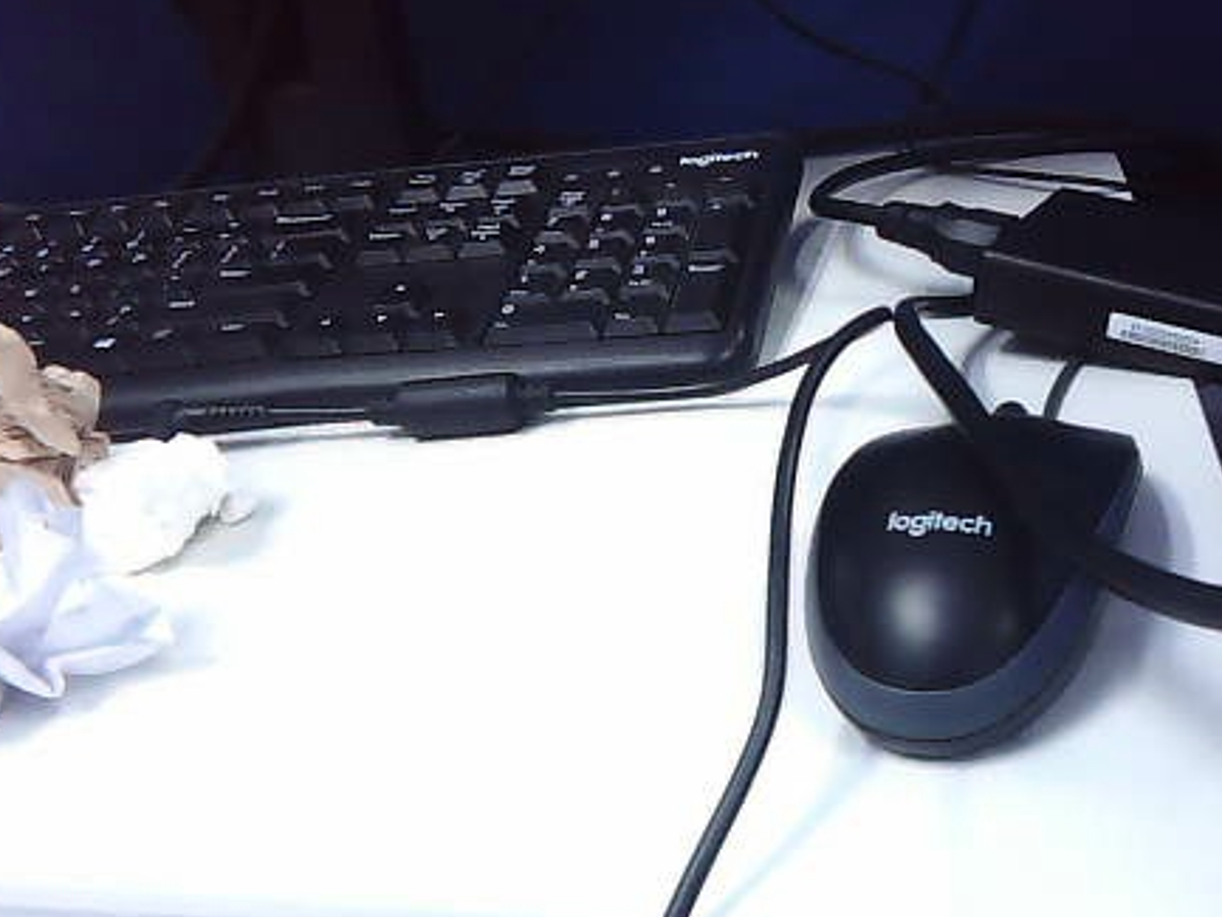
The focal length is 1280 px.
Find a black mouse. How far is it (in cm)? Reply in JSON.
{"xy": [949, 622], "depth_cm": 22.7}
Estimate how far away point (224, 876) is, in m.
0.24
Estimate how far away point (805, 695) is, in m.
0.26
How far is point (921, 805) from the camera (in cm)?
22.8
